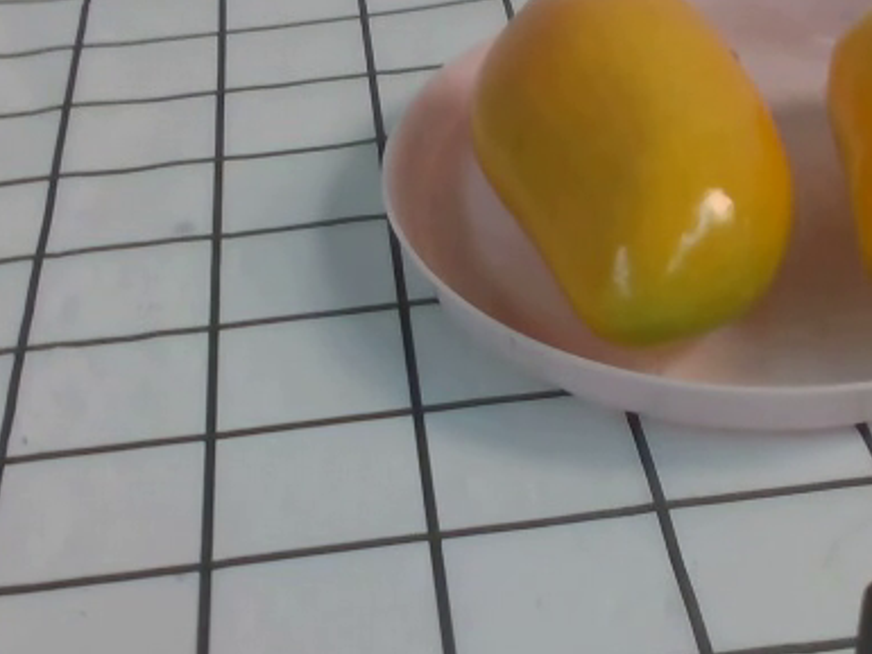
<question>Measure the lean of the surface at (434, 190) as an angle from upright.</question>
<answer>54 degrees.</answer>
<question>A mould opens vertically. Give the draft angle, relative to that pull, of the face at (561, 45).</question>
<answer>67 degrees.</answer>
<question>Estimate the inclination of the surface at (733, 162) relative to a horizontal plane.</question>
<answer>27 degrees.</answer>
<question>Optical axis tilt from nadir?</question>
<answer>51 degrees.</answer>
